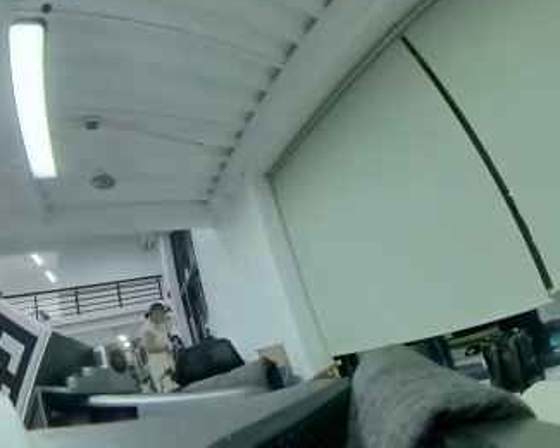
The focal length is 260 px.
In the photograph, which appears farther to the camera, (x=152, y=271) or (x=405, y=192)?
(x=152, y=271)

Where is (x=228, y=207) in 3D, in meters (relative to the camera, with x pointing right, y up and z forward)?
(-0.587, 0.187, 3.058)

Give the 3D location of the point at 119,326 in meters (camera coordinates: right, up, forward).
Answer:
(-3.180, -1.852, 4.727)

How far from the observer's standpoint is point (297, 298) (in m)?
2.156

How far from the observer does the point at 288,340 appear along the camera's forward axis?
7.050 feet

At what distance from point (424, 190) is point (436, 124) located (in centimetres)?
36.3

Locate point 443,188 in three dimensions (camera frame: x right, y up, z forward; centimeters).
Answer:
(81.9, 20.1, 115.2)

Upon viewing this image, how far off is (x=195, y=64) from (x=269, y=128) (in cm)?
73.4

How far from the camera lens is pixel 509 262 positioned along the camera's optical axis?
862 mm

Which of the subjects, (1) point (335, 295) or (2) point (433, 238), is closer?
(2) point (433, 238)

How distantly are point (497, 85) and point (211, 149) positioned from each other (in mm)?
2390

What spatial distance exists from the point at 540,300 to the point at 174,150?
2.933m

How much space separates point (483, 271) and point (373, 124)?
110.7 centimetres

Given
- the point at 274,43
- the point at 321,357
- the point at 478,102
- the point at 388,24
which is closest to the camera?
the point at 478,102

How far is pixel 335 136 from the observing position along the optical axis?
1.845 metres

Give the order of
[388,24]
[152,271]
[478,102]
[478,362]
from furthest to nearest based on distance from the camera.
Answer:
1. [152,271]
2. [388,24]
3. [478,362]
4. [478,102]

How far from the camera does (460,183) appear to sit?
1.072 m

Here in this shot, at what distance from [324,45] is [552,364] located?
2.298 m

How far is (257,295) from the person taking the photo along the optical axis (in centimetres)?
256.8

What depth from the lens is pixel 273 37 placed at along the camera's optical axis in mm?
1693

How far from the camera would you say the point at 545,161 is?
72.5 cm

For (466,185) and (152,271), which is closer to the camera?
(466,185)

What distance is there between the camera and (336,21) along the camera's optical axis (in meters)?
1.474
